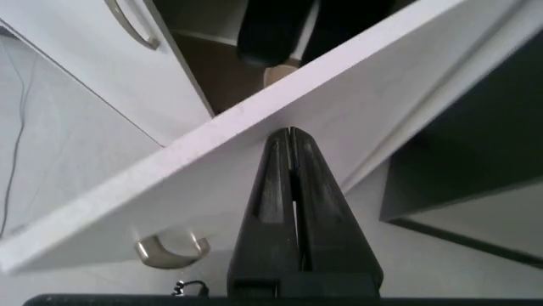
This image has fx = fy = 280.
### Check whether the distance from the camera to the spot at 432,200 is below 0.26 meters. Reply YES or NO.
NO

